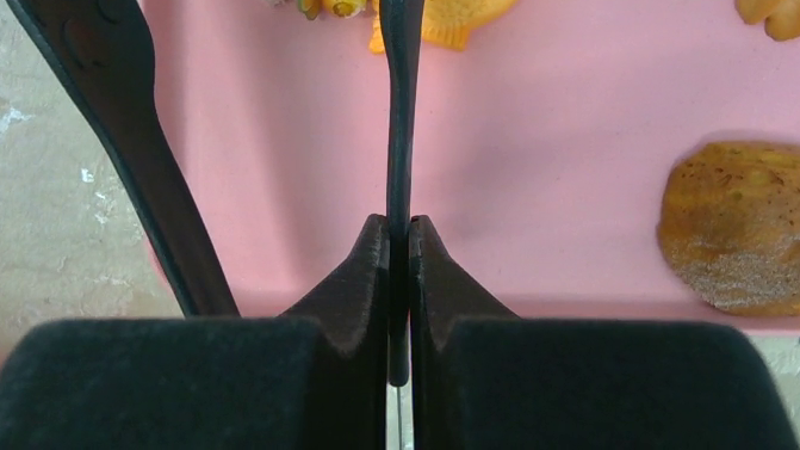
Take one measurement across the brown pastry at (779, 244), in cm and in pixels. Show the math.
True span ≈ 6.0 cm
Opposite edges: (779, 145), (779, 314)
Span in pixels = 314 − 145 = 169 px
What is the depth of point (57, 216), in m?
0.185
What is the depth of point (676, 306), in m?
0.194
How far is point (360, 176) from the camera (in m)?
0.184
